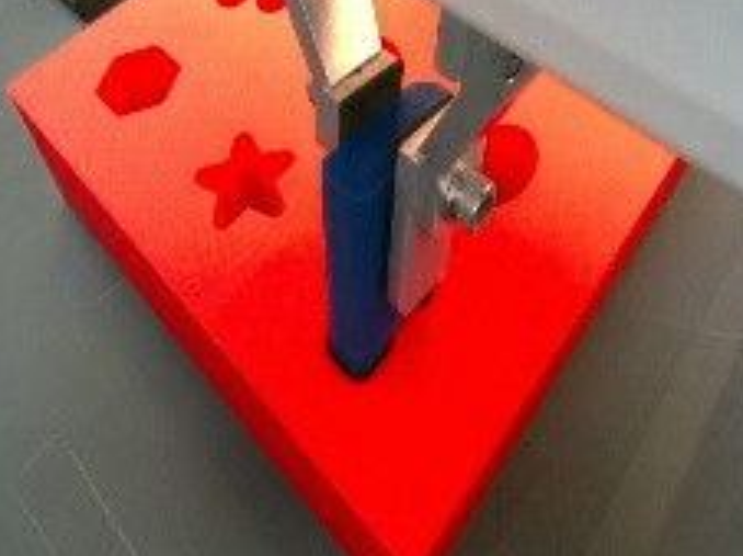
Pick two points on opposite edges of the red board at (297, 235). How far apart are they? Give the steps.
True size ≈ 23.2 cm
Edge pixels: (29, 70), (544, 388)
Size in the image = sqrt((544 - 29)^2 + (388 - 70)^2) = 605 px
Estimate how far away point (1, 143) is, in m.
0.279
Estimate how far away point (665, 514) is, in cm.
18.8
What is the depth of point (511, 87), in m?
0.097
